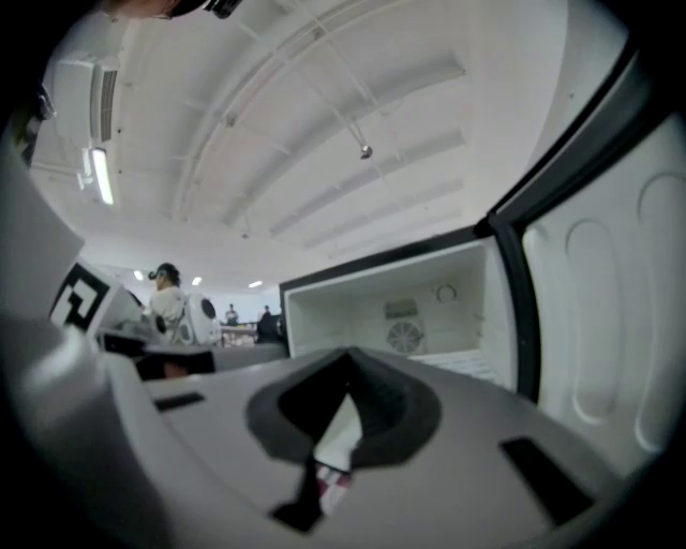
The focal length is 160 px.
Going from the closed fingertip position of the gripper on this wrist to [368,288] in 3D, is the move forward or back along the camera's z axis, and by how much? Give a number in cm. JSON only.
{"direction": "forward", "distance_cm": 24.8}

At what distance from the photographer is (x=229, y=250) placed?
3944 millimetres

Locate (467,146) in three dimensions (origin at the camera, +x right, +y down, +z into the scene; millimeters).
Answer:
(2273, -2326, 2143)

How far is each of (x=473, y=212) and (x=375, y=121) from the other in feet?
11.144

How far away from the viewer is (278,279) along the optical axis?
4924mm

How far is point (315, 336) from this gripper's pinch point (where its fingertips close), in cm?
28.1

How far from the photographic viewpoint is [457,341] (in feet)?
1.041

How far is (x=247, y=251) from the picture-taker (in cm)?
427.9

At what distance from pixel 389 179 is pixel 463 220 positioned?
2485mm

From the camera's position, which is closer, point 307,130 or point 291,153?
point 307,130

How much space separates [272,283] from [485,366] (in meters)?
5.336

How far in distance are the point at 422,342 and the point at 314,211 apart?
3.767m

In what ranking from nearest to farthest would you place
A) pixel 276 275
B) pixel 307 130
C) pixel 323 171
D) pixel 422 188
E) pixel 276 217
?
1. pixel 307 130
2. pixel 323 171
3. pixel 422 188
4. pixel 276 217
5. pixel 276 275

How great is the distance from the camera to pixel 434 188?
126.28 inches

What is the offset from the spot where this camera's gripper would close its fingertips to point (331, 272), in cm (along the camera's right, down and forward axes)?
(-1.8, -4.9, 16.4)

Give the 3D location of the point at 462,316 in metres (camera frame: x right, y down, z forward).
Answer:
(0.268, 0.108, 0.320)

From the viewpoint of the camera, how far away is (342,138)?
2.160m

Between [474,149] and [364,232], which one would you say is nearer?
[474,149]

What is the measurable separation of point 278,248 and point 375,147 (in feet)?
12.907

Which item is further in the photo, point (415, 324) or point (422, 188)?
point (422, 188)

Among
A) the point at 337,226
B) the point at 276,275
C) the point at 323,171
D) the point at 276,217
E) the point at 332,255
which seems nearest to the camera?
the point at 323,171

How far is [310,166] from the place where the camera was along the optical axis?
8.560ft

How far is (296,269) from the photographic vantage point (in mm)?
5267

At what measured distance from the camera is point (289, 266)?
16.872ft

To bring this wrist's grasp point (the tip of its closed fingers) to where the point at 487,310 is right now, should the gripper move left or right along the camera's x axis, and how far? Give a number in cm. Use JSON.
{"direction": "right", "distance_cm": 22.4}

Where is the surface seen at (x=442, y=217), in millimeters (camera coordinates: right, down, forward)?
(2607, -1454, 3916)

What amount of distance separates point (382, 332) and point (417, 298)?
0.435 ft
